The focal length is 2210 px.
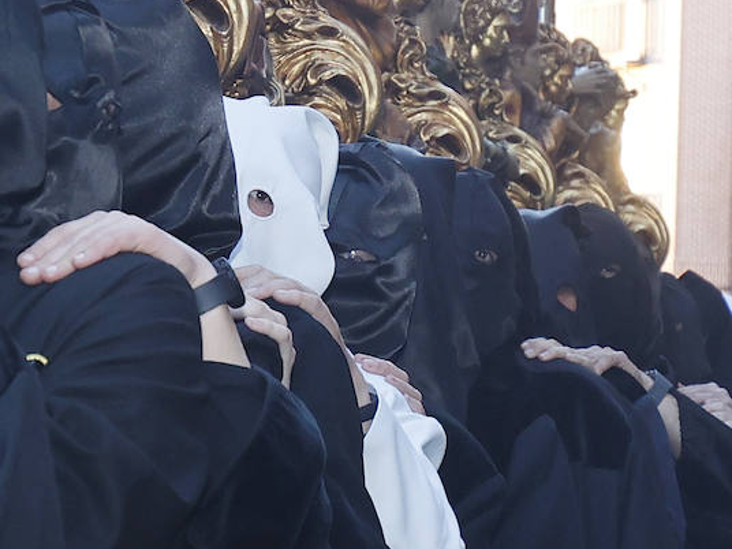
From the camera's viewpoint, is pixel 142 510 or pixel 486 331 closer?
pixel 142 510

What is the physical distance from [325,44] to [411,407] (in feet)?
7.50

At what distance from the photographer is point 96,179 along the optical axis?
239cm

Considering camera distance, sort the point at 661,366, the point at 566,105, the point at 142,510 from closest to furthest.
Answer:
the point at 142,510 → the point at 661,366 → the point at 566,105

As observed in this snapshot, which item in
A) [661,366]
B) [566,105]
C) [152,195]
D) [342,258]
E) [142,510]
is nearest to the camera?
[142,510]

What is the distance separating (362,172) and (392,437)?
771 mm

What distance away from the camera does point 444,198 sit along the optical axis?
12.8 feet

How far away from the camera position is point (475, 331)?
3.94 meters

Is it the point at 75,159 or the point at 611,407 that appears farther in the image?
the point at 611,407

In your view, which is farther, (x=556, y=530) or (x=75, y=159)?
(x=556, y=530)

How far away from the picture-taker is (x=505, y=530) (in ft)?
12.2

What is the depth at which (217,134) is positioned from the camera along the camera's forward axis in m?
2.74

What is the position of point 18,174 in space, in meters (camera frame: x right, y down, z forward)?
(-0.35, -0.10, 2.21)

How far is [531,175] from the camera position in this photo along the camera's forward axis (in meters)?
7.09

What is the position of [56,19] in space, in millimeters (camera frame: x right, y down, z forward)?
(-353, -290, 2527)

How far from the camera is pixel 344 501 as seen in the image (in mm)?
2681

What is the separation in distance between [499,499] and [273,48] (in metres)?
2.20

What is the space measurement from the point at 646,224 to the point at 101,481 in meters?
5.84

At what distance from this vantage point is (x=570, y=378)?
4.01 m

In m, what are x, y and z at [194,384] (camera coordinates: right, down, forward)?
(-0.17, 0.11, 2.16)

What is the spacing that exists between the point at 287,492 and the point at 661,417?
2.23m

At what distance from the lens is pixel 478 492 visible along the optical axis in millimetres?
3452

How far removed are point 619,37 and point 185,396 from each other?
88.5 feet
